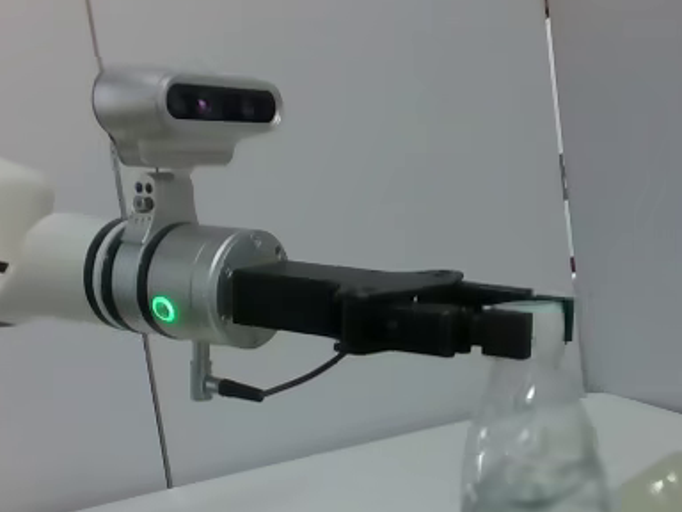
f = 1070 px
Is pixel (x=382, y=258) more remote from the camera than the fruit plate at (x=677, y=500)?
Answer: yes
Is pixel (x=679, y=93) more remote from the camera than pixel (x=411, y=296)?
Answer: yes
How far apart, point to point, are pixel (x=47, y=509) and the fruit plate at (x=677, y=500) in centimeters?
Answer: 51.2
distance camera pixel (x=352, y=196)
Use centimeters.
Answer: 92.8
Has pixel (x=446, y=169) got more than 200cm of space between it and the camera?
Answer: no
